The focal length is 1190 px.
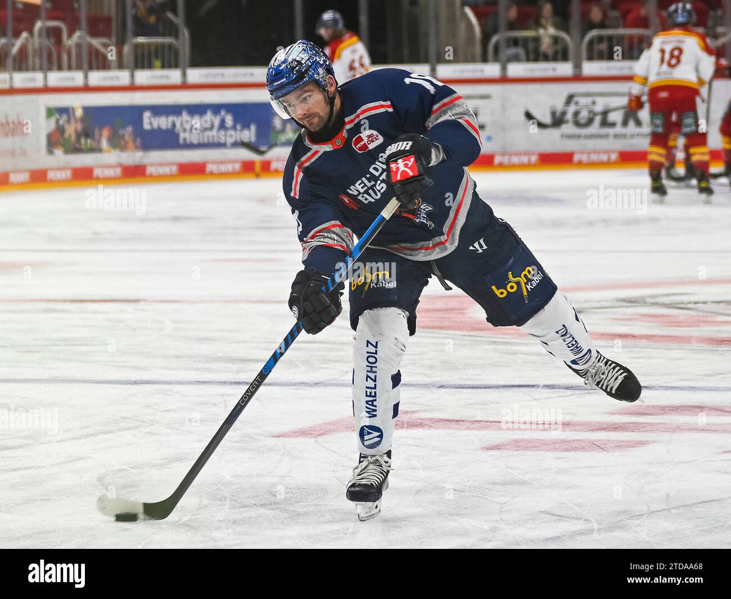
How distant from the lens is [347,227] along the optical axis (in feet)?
11.3

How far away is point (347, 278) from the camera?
10.6 ft

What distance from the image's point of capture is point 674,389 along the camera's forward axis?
4.40 meters

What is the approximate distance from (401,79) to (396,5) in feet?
38.5

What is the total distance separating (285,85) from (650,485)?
147cm

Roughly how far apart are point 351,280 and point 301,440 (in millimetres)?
767

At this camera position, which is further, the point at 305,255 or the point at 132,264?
the point at 132,264

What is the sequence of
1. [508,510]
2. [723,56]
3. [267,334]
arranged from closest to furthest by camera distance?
[508,510] → [267,334] → [723,56]

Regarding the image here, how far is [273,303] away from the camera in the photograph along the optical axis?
6395 mm

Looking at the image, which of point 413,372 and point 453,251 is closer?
point 453,251

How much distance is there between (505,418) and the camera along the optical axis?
4.04 m

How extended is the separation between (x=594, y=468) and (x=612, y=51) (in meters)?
11.8

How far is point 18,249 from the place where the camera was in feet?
28.1

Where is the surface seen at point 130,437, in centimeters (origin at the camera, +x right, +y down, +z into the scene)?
(-77, 45, 388)

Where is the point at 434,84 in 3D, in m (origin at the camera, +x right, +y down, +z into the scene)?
(0.19, -0.61, 3.35)

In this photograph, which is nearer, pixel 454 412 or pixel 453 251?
pixel 453 251

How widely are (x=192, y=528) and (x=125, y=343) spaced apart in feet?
8.29

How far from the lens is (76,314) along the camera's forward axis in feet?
20.2

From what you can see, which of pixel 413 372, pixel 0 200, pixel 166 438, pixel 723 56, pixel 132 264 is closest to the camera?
pixel 166 438

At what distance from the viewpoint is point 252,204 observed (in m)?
11.2

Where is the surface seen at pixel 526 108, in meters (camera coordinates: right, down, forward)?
(1.97, -2.33, 14.52)

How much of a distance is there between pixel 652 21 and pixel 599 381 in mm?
11648

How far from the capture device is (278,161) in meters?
14.5
